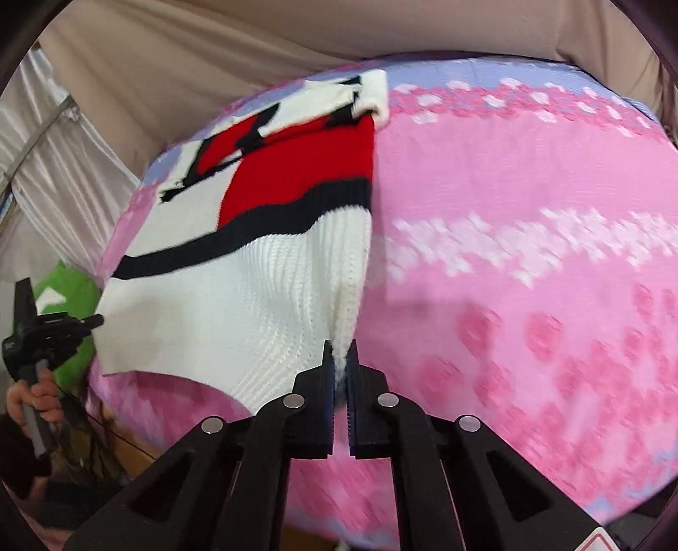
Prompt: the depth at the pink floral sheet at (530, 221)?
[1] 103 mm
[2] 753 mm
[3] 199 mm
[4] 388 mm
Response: [3] 199 mm

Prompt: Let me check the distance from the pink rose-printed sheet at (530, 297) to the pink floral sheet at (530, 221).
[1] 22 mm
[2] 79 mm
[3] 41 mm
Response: [2] 79 mm

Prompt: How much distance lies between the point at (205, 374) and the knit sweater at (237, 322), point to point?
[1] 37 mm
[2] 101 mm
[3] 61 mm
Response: [3] 61 mm

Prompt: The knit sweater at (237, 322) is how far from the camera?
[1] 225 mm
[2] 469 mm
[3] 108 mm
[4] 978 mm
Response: [1] 225 mm

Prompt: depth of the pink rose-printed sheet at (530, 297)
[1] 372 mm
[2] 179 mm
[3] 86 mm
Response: [2] 179 mm

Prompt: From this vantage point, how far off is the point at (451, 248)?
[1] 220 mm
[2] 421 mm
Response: [1] 220 mm

